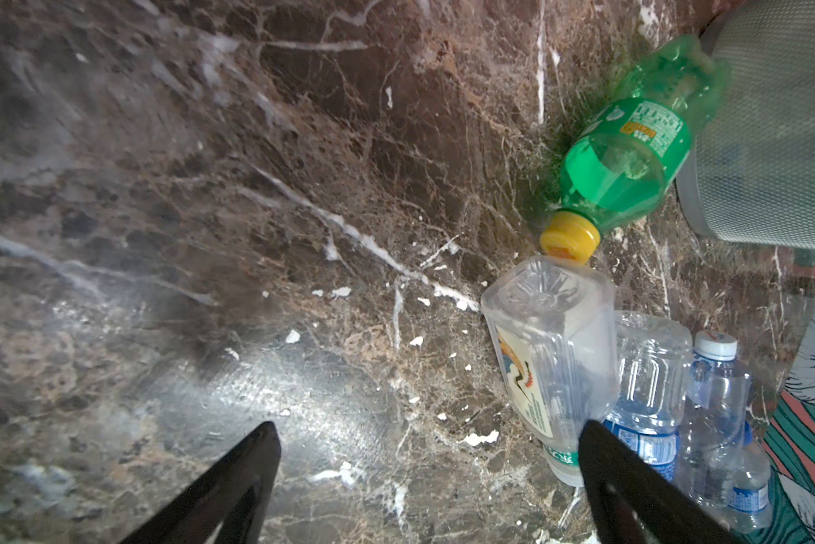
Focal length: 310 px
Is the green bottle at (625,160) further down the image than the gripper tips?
No.

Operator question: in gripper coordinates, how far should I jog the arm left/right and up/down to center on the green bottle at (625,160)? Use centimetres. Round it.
Shift 12 cm to the right and 6 cm up.

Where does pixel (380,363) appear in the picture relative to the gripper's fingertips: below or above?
Pixel (380,363) appears above the gripper's fingertips in the picture.

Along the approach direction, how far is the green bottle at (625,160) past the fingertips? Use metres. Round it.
0.12 m or so.

